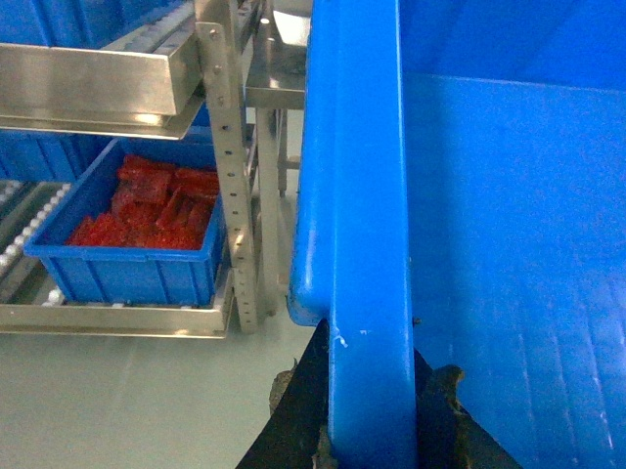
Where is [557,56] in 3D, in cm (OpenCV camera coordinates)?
(16.7, -13.4, 28.0)

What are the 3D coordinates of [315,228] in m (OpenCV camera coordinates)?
(-0.001, -0.003, 0.078)

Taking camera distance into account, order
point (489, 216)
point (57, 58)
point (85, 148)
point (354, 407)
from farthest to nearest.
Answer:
1. point (85, 148)
2. point (57, 58)
3. point (489, 216)
4. point (354, 407)

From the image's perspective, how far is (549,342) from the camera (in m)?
0.23

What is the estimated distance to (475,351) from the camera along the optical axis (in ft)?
0.75

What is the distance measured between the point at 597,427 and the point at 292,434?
0.23m

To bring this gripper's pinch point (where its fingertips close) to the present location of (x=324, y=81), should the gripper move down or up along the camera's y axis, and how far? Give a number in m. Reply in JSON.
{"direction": "up", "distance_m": 0.059}

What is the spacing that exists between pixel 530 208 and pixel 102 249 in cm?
79.1

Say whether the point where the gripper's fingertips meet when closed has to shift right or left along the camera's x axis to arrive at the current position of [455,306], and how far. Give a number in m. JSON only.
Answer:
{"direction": "right", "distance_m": 0.071}

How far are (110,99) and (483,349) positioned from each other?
1.631ft

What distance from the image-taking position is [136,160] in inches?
44.24

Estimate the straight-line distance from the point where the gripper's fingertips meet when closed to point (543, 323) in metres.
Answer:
0.19

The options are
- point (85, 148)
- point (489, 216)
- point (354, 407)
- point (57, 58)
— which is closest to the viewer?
point (354, 407)

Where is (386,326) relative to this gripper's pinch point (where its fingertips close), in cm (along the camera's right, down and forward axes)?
(0.3, -0.8, -3.0)

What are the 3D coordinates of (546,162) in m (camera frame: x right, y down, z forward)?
(0.156, -0.056, 0.274)

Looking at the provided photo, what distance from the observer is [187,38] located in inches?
20.58

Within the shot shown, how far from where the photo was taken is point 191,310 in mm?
885

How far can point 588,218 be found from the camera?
0.861 ft

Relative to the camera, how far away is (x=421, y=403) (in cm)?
6.8

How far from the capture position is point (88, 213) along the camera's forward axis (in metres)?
0.96

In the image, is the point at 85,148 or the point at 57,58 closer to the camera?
the point at 57,58

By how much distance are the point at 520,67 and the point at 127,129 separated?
460 mm

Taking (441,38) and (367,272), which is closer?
(367,272)

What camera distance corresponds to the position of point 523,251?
25.2 cm

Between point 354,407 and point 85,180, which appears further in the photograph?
point 85,180

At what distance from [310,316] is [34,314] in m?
1.03
